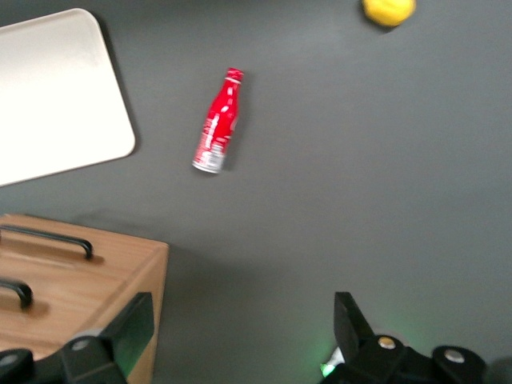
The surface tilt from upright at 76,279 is 0 degrees.
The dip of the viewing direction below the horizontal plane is 77 degrees.
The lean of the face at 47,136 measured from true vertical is 90 degrees.
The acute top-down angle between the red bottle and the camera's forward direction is 17 degrees.
